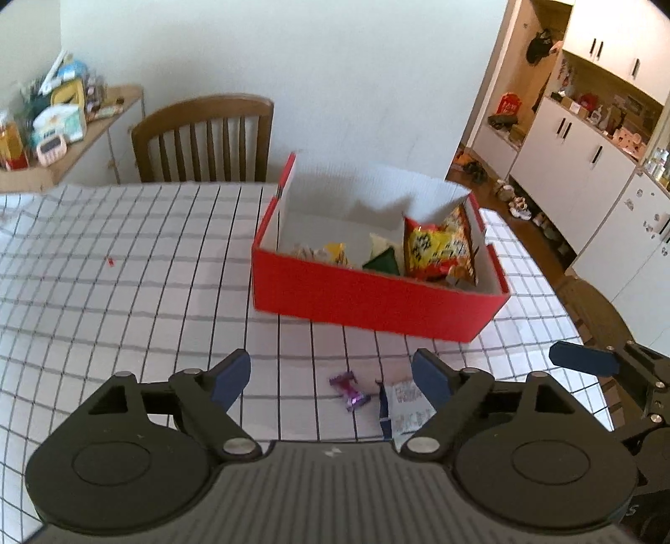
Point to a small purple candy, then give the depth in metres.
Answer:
[350, 389], 0.308 metres

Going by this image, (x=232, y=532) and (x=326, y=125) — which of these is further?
(x=326, y=125)

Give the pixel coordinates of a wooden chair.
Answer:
(205, 138)

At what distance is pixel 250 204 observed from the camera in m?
0.491

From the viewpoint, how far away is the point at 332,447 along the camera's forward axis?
60 millimetres

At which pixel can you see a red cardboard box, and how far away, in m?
(377, 297), 0.313 m

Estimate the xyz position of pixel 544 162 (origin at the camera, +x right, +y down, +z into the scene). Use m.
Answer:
(1.601, -0.875, 1.840)

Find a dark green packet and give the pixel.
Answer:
(383, 264)

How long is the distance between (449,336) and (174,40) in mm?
1125

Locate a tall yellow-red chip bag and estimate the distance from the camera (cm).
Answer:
(440, 247), 33.9 cm

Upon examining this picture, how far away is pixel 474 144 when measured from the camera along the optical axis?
8.720 feet

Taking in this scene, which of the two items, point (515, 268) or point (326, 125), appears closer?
point (515, 268)

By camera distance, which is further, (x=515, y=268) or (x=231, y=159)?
(x=231, y=159)

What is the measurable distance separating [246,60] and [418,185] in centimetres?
81.2

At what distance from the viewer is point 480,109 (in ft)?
7.920

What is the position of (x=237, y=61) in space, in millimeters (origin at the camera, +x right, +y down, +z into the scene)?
(-311, -719, 822)

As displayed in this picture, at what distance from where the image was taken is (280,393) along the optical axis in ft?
0.989

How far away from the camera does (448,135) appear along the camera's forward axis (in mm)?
1155

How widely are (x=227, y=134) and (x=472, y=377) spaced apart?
39.23 inches

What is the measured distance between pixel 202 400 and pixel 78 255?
0.457 metres

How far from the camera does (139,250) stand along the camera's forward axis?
39.0cm

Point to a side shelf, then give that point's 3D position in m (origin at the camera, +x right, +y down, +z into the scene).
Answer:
[96, 134], at (-0.608, -0.375, 0.576)

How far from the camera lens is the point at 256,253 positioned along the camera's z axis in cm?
28.5
